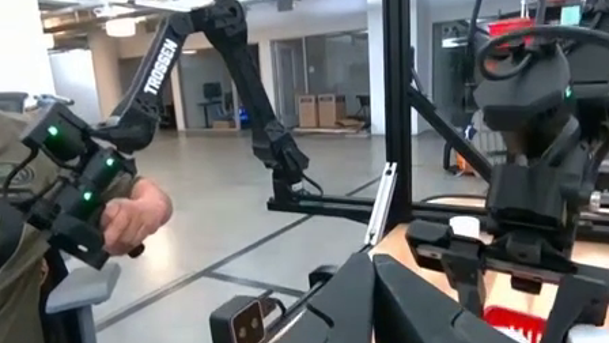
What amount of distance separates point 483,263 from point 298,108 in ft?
17.238

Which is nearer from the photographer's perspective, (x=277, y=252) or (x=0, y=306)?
(x=0, y=306)

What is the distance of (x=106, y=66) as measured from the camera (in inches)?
212.98

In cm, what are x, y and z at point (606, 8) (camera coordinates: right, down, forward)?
(30.0, -16.1, 42.5)

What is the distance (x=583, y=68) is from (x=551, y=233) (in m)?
0.172

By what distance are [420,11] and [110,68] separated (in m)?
3.698

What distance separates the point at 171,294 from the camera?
2410 millimetres

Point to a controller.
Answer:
(93,207)

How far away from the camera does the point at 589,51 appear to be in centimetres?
39.9

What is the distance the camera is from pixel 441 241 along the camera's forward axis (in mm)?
355

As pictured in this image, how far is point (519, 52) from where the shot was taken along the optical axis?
1.117 ft

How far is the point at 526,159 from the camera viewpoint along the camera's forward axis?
13.34 inches

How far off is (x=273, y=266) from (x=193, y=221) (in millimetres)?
1259

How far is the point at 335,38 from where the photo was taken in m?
5.246

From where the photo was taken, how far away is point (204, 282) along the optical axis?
2.534m

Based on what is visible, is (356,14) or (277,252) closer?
(277,252)

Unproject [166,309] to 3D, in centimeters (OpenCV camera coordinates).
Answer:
(-70.4, 70.9, 223.6)

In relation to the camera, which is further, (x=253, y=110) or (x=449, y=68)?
(x=449, y=68)
